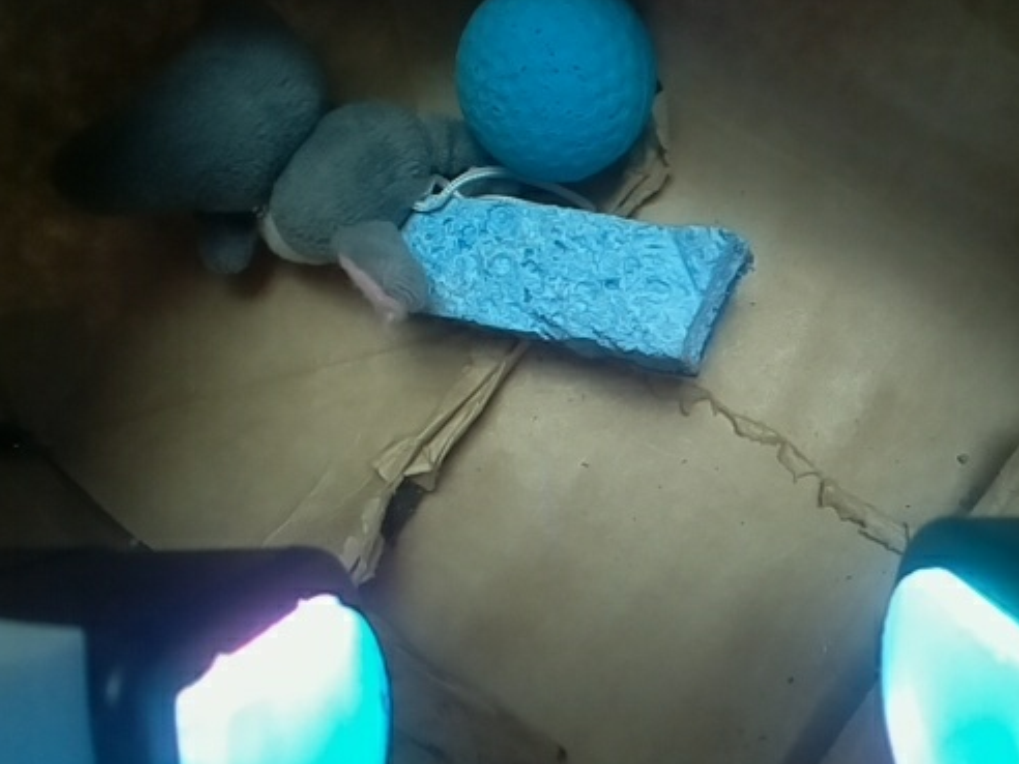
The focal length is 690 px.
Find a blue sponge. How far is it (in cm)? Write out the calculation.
Location: (605, 286)
Edge pixels: (563, 342), (581, 213)
Span in pixels = √((581 − 563)² + (342 − 213)²) = 130 px
Actual span ≈ 2.5 cm
Depth = focal length × actual span ÷ span in pixels = 690 × 2.5 ÷ 130 = 13.3 cm
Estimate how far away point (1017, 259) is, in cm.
15.5
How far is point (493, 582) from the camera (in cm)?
15.0
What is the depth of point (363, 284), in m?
0.114
